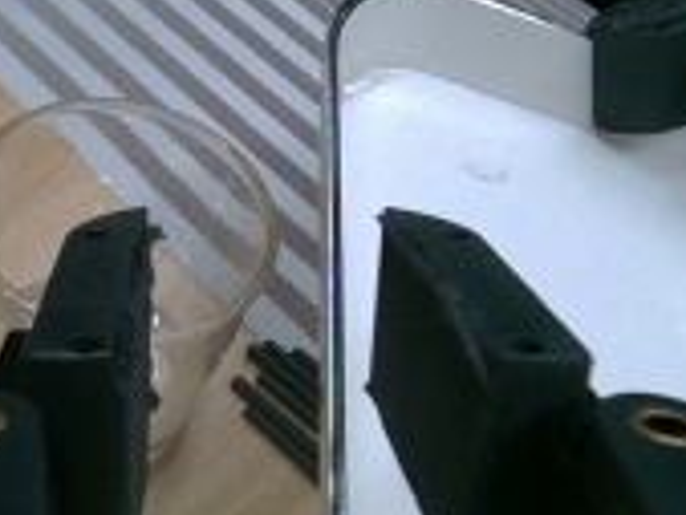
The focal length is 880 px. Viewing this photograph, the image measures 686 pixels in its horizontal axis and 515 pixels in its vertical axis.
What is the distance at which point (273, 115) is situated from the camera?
0.36 metres

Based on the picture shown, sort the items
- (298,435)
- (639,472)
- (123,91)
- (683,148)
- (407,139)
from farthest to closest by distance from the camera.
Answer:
1. (123,91)
2. (298,435)
3. (683,148)
4. (407,139)
5. (639,472)

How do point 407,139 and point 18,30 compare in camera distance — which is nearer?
point 407,139

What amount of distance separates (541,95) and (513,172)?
2.1 centimetres

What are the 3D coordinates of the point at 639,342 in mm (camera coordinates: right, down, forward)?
(57, 17, 189)

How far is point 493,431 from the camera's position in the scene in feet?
0.25

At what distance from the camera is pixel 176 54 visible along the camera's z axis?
361mm

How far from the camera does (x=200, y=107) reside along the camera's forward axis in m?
0.35

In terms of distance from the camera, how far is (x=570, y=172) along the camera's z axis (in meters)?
0.20

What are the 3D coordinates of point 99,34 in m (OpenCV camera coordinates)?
(-0.101, -0.093, 0.353)

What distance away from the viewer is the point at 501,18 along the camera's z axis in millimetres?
183

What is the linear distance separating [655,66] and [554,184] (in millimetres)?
30

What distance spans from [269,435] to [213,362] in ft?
0.21

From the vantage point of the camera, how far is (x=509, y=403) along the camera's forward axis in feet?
0.25

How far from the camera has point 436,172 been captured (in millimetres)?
178

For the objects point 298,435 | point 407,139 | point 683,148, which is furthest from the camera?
point 298,435

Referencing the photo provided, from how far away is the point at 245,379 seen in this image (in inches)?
10.91

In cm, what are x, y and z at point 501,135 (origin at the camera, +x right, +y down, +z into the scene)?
(3.2, -2.6, 19.2)

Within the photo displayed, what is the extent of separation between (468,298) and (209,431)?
0.629 ft

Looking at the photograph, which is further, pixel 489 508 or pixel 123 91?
pixel 123 91

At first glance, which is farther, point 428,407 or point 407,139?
point 407,139
